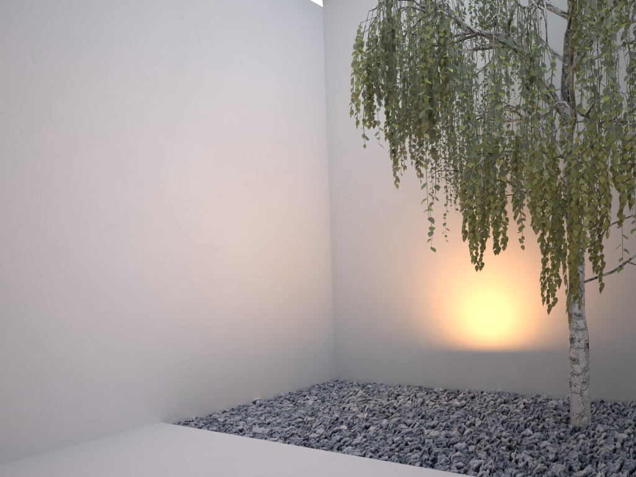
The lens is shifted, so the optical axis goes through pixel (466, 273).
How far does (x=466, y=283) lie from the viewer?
150 inches

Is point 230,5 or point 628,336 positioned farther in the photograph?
point 230,5

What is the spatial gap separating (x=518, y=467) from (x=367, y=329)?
91.6 inches

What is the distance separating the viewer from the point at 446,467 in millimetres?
2264

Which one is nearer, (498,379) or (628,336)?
(628,336)

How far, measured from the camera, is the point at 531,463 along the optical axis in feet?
7.40

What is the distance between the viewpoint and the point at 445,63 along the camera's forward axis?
2.10 metres

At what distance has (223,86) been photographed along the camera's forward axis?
3680mm

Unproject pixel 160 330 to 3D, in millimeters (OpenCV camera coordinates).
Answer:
(-1887, 354, 3248)

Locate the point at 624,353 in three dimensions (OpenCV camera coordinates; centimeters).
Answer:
(100, 49, 323)

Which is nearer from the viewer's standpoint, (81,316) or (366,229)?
(81,316)

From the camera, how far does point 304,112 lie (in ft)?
14.1

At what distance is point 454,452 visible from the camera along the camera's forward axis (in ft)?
8.16

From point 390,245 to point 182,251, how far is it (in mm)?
1462

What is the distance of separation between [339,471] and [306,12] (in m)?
3.79

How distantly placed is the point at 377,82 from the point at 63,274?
2.06 m

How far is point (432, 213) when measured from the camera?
396 cm

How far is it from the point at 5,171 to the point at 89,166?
15.1 inches

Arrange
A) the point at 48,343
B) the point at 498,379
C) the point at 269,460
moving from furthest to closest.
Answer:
1. the point at 498,379
2. the point at 48,343
3. the point at 269,460

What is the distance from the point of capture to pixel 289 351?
4090 mm

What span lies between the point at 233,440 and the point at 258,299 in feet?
4.37

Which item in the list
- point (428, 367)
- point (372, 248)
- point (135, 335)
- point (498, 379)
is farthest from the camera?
point (372, 248)

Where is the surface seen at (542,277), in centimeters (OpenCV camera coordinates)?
(30, 1, 201)
